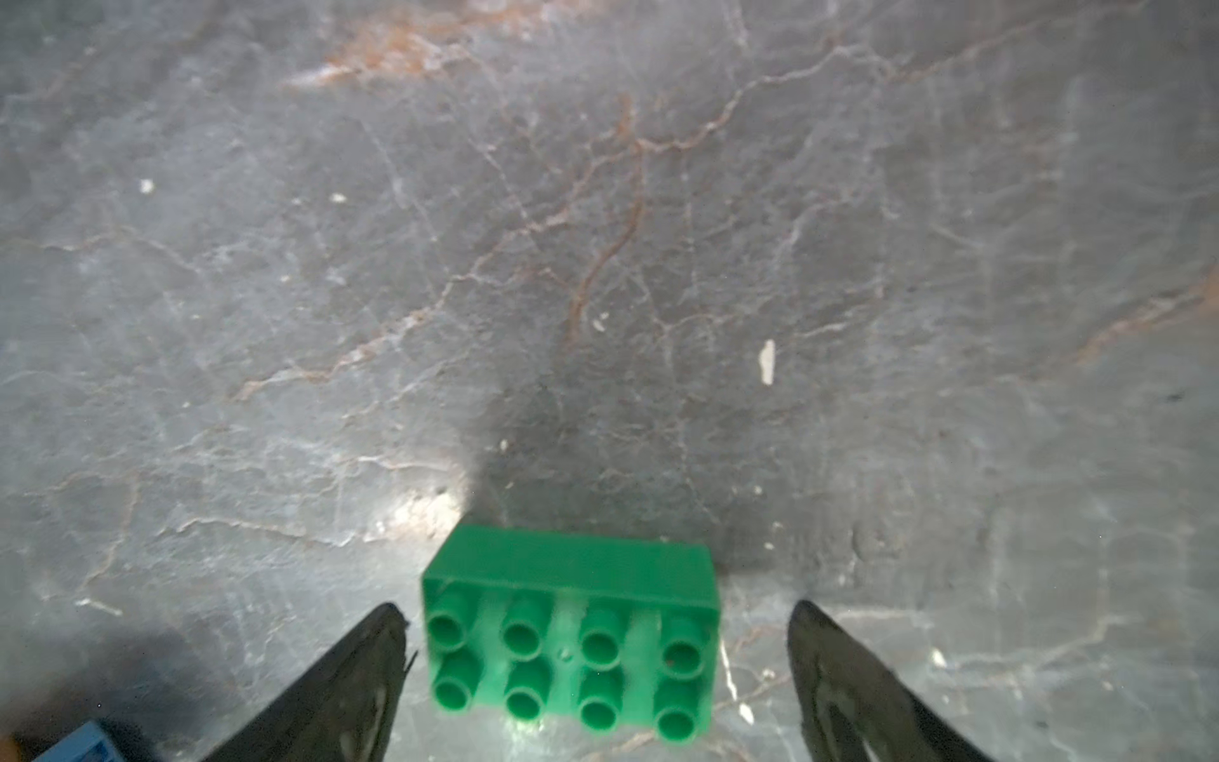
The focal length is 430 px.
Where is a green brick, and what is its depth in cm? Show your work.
Pixel: (573, 625)
Edge pixels: (426, 620), (717, 646)
Size in pixels = sqrt((717 - 426)^2 + (646 - 620)^2) = 292 px
Physical size: about 6.0 cm
Depth = focal length * physical size / size in pixels = 430 * 6.0 / 292 = 8.8 cm
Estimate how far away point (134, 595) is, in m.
0.129
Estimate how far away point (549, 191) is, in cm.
8.8
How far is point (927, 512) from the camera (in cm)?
9.5
